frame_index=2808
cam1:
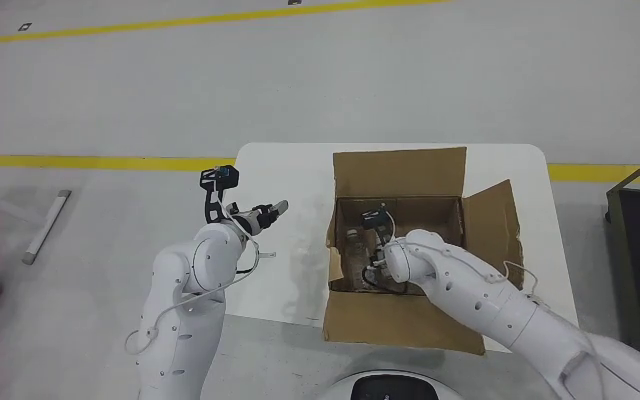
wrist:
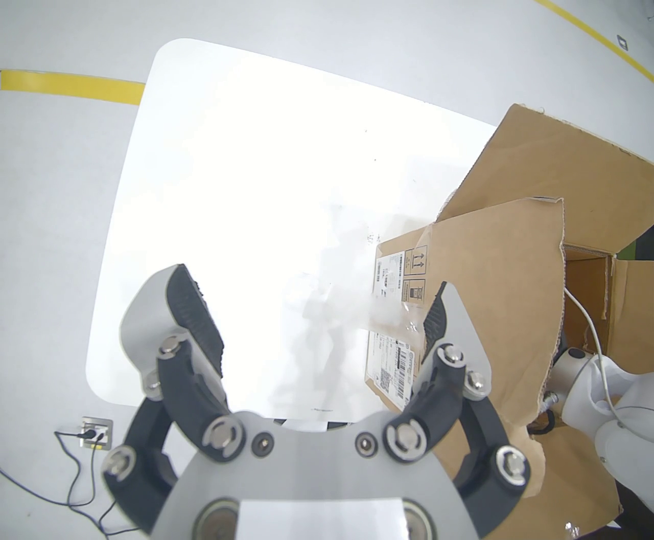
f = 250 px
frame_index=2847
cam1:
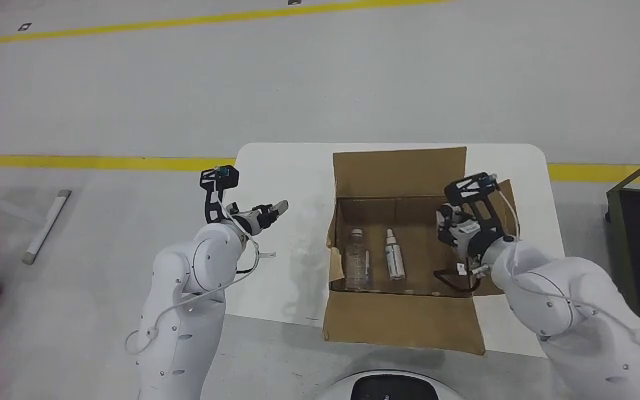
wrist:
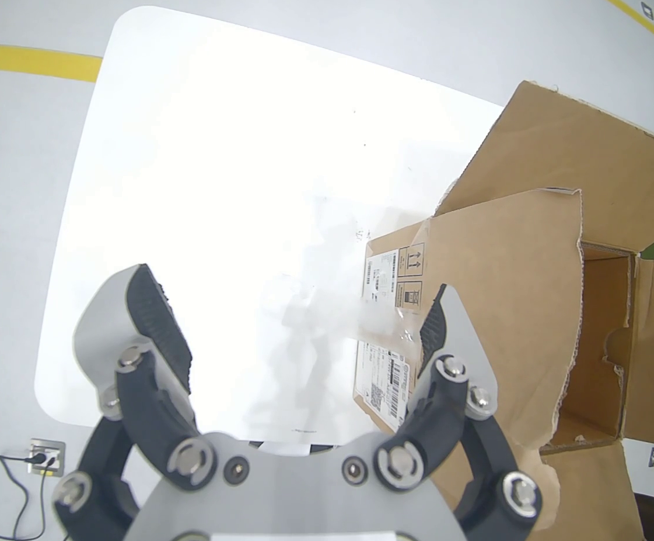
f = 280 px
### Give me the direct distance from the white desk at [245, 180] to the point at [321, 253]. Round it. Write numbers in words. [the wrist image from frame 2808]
Seventeen centimetres

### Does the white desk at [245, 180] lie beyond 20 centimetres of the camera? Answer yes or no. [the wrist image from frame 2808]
Yes

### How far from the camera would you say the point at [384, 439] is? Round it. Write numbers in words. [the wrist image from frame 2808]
Six centimetres

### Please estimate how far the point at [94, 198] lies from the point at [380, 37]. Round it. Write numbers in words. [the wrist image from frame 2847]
One hundred thirty-three centimetres

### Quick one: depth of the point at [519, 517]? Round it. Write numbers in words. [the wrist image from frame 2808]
Twenty-two centimetres

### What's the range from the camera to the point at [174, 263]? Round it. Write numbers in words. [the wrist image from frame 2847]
Thirty-six centimetres

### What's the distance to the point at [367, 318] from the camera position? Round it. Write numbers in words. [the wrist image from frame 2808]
Forty-two centimetres

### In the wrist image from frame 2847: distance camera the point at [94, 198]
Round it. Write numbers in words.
Thirty-three centimetres

